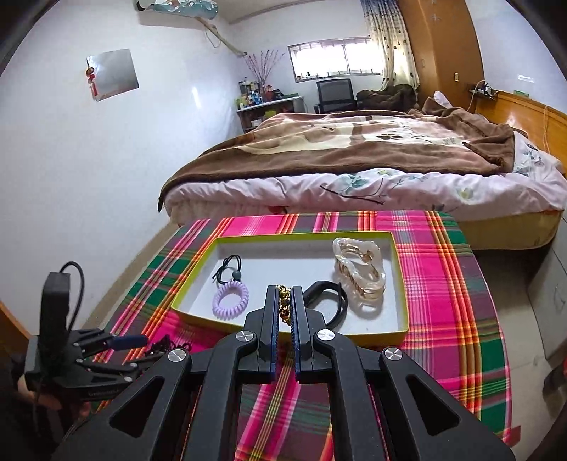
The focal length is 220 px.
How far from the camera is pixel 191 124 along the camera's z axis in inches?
65.87

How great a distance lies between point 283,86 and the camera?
232.2 cm

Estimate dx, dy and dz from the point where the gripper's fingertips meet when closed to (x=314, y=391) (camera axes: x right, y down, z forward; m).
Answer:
(0.030, 0.109, 0.040)

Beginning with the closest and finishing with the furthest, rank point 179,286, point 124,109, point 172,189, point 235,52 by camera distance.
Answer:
1. point 179,286
2. point 172,189
3. point 124,109
4. point 235,52

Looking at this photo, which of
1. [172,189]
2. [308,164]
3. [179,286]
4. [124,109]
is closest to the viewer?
[179,286]

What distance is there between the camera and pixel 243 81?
2294 mm

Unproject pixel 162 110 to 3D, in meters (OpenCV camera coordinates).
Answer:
(-0.958, -1.027, 1.344)

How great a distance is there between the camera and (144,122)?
1.21m

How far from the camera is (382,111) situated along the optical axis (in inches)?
59.11

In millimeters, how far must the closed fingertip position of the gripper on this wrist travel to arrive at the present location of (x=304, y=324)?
43

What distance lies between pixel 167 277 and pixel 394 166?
707 millimetres

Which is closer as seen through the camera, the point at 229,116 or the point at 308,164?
the point at 308,164

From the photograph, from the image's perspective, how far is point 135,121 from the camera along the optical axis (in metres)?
1.13

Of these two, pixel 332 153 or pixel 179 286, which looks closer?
pixel 179 286

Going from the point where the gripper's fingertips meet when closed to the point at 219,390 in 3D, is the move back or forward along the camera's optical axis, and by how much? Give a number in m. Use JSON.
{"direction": "back", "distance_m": 0.078}

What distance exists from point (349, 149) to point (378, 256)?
2.267 feet

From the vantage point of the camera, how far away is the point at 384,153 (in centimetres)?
73.9

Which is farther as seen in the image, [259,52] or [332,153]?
[259,52]

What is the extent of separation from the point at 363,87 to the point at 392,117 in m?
1.08

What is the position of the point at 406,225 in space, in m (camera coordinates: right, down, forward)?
(0.208, -0.021, 0.323)

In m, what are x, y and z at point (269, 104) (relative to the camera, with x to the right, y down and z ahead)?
(-0.145, -1.563, 2.205)

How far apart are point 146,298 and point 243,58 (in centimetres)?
310.6

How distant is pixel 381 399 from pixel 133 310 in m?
0.39

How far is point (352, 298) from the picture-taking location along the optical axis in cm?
24.2

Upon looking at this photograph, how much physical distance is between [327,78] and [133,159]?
235.3cm

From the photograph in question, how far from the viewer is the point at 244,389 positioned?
18.2 cm

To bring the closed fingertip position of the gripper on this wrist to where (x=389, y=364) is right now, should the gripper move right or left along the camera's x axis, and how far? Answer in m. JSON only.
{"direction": "right", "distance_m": 0.036}
